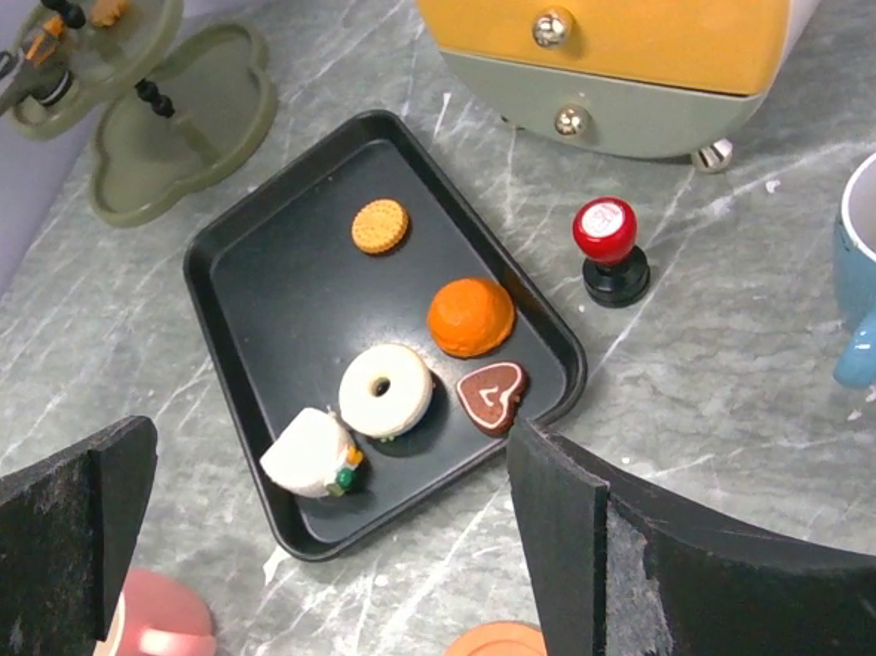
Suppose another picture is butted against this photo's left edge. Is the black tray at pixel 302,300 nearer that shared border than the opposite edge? Yes
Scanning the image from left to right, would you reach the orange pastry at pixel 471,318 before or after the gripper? After
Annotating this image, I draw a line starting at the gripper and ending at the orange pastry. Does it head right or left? Right
